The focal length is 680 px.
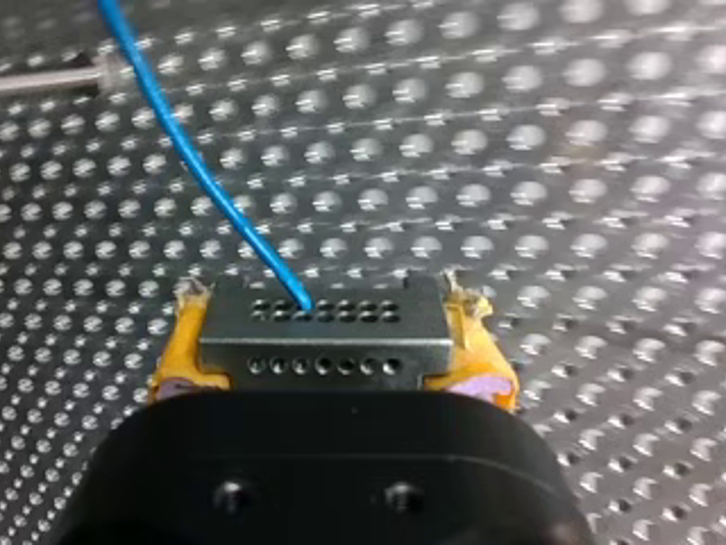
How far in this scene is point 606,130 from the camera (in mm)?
240

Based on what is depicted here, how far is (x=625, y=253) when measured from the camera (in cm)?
25.1

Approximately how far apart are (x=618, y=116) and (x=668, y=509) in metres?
0.160

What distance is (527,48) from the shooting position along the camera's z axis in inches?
9.43

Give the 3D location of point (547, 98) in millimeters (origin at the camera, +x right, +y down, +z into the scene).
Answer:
(64, -60, 243)

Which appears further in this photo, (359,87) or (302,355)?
(359,87)

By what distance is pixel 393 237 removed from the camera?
0.278 meters

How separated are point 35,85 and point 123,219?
0.069 m

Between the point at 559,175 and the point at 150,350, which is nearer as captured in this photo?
the point at 559,175

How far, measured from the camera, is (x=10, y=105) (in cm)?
31.7

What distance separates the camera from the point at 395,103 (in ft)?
0.853

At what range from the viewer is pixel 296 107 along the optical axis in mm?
273

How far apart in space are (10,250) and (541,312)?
0.869ft

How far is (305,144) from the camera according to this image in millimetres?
277

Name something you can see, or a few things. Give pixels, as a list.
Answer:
- blue cable (184, 148)
- connector (325, 328)

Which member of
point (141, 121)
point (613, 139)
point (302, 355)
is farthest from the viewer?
point (141, 121)

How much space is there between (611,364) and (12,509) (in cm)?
37.1

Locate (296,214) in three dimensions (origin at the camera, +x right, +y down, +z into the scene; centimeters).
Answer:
(-2.8, -2.5, 28.9)
